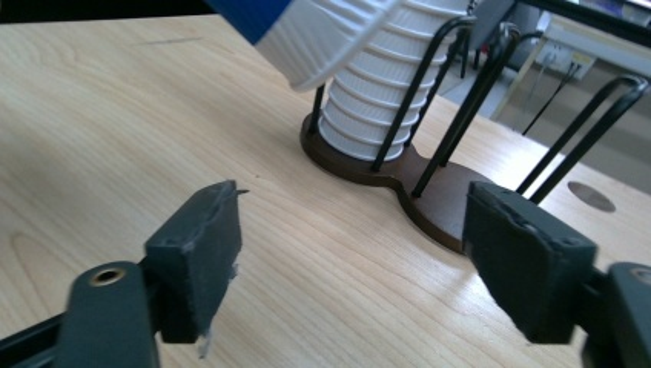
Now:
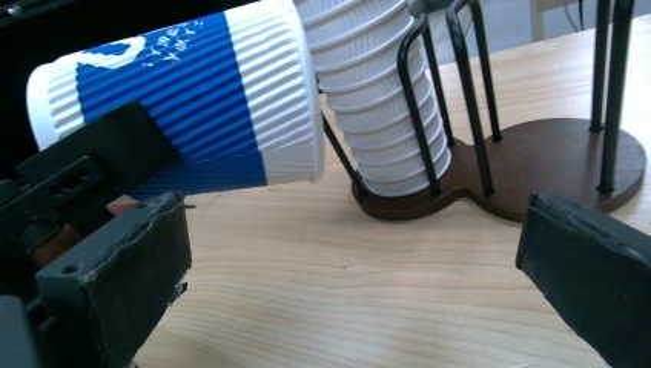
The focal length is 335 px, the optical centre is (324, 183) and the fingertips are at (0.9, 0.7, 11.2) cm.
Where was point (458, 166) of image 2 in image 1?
[402, 163]
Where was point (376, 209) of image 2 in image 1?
[317, 149]
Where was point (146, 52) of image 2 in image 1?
out of view
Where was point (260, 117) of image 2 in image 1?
out of view
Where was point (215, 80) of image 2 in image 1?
out of view
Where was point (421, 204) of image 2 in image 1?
[357, 170]
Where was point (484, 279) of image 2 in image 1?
[373, 253]
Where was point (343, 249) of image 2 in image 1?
[265, 162]
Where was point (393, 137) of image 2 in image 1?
[380, 96]
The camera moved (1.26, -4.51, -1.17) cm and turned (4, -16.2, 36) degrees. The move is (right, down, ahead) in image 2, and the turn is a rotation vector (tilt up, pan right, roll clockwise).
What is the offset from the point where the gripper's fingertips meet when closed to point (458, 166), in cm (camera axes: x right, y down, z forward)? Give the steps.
Match in image 1: (402, 163)
Lens distortion: small
With the camera's turn undone = (402, 163) rotated by (-4, 16.2, -36) degrees = (481, 107)
Shift in y = 107 - 166 = -59 px
Pixels from centre = 107 - 183 = -76 px
Depth = (focal length · move down - pixels from centre · move ahead) / shift = (335 · (-4.51) - (-76) · (-1.17)) / (-59) = (-1510.85 - 88.92) / (-59) = -1599.77 / (-59) = 27.1 cm
Right of the camera = (x - centre x) · depth / focal length = (458 - 324) · 27.1 / 335 = 10.8 cm
Down from the camera = (y - centre y) · depth / focal length = (166 - 183) · 27.1 / 335 = -1.4 cm
Offset = (right, down, depth) - fingertips = (10.8, -1.4, 27.1) - (0.9, 0.7, 11.2) = (9.9, -2.1, 15.9) cm
Is that point where the fingertips would close? no
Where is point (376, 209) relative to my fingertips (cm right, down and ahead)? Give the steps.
Match in image 1: (317, 149)
Lens distortion: small
With the camera's turn undone = (317, 149) rotated by (-4, 16.2, -36) degrees = (395, 152)
Shift in y = 152 - 209 = -57 px
Pixels from centre = 152 - 183 = -31 px
Depth = (focal length · move down - pixels from centre · move ahead) / shift = (335 · (-4.51) - (-31) · (-1.17)) / (-57) = (-1510.85 - 36.27) / (-57) = -1547.12 / (-57) = 27.1 cm
Right of the camera = (x - centre x) · depth / focal length = (376 - 324) · 27.1 / 335 = 4.2 cm
Down from the camera = (y - centre y) · depth / focal length = (209 - 183) · 27.1 / 335 = 2.1 cm
Offset = (right, down, depth) - fingertips = (4.2, 2.1, 27.1) - (0.9, 0.7, 11.2) = (3.3, 1.4, 15.9) cm
Is that point where the fingertips would close? no
